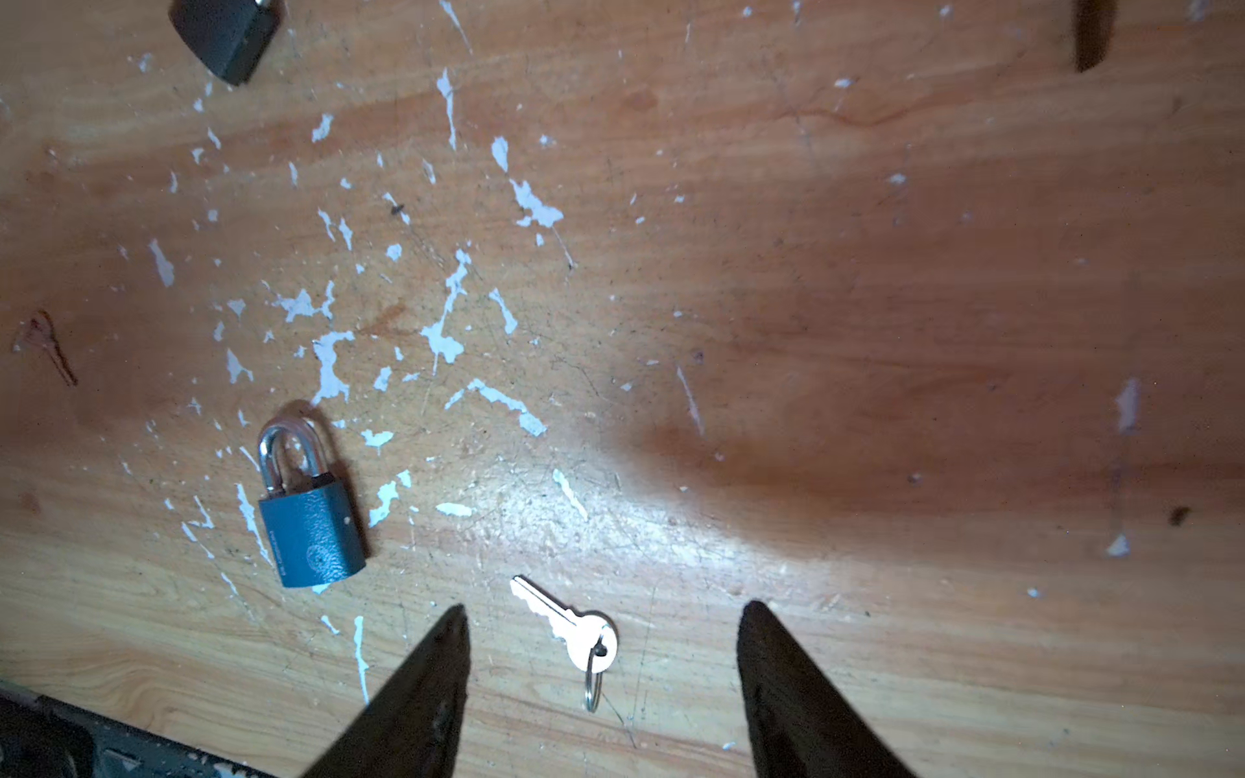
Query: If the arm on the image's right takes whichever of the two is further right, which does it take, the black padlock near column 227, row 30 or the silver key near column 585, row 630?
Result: the silver key
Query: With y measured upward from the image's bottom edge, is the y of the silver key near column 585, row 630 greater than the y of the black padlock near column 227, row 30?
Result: no
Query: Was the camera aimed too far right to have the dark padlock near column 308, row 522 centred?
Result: yes
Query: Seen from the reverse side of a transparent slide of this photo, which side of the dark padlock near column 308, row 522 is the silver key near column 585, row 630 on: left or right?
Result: left
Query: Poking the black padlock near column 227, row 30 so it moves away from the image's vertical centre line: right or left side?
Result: right
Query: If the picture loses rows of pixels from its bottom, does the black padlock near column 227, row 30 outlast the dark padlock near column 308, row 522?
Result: yes
